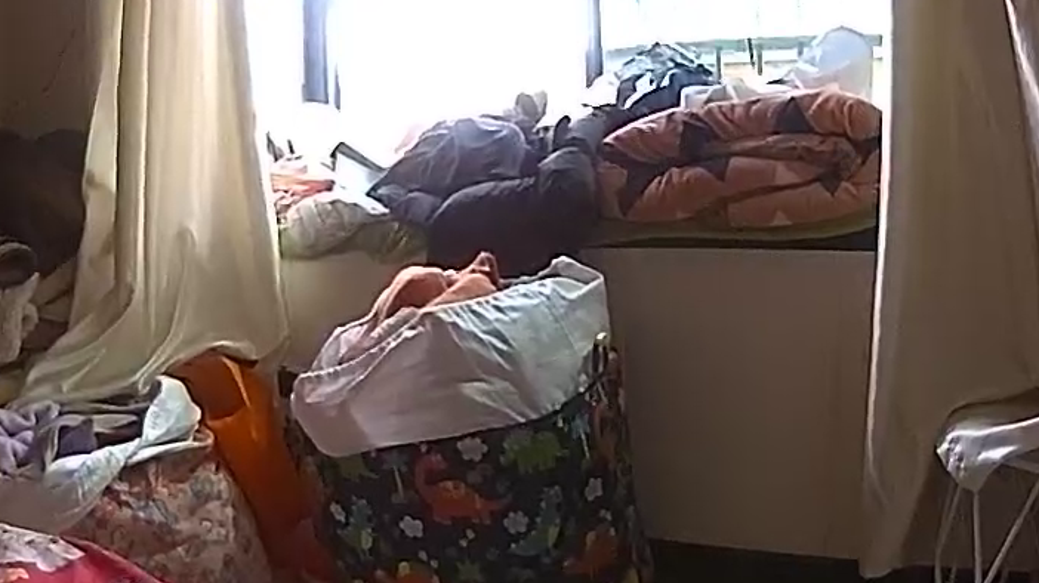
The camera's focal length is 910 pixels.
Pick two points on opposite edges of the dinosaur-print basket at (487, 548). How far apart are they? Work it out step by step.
True span ≈ 49.1 cm
Edge pixels: (341, 582), (635, 498)
Span in the image = √((635 - 341)² + (582 - 498)²) = 306 px
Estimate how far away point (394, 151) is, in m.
2.03
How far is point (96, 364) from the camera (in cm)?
166.0
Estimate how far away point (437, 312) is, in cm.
128.6
